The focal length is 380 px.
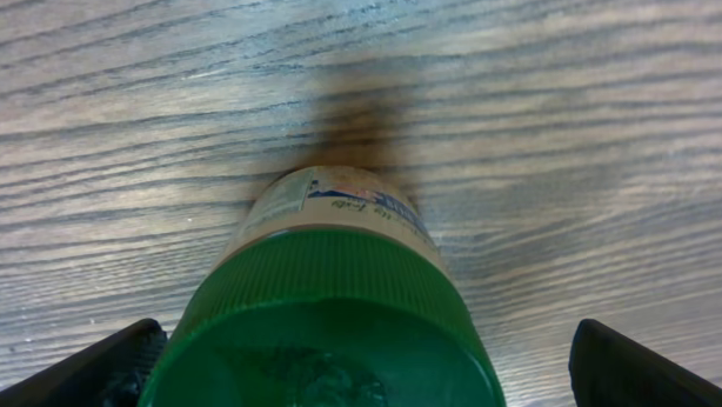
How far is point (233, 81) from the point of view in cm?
12.5

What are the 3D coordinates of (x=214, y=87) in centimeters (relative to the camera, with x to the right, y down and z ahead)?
(-4.8, -3.8, 12.6)

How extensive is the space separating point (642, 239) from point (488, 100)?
0.087 meters

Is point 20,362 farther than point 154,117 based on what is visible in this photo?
Yes

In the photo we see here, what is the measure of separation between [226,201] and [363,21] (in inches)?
3.05

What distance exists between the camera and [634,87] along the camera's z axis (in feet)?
0.430

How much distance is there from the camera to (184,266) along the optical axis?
0.146 m

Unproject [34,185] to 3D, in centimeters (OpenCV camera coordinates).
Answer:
(-11.5, -0.6, 13.4)

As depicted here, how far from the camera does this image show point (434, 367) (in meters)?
0.064

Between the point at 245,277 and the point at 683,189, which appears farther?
the point at 683,189

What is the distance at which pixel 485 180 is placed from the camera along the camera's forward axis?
14.0 cm

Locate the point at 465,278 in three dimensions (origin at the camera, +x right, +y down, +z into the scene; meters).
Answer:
(0.042, 0.030, 0.153)

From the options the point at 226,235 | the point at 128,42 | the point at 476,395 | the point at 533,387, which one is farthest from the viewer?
the point at 533,387

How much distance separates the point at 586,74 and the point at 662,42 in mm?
26

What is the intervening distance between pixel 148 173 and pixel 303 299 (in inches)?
3.99

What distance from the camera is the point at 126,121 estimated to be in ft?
0.420

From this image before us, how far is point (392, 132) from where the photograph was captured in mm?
133

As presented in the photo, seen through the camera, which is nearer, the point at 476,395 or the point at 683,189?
the point at 476,395

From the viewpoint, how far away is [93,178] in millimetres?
133

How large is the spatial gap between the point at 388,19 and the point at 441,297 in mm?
90

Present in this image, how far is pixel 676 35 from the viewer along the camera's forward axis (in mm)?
126

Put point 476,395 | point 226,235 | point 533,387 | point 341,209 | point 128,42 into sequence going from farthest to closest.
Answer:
1. point 533,387
2. point 226,235
3. point 128,42
4. point 341,209
5. point 476,395

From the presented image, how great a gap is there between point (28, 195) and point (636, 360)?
18.5cm
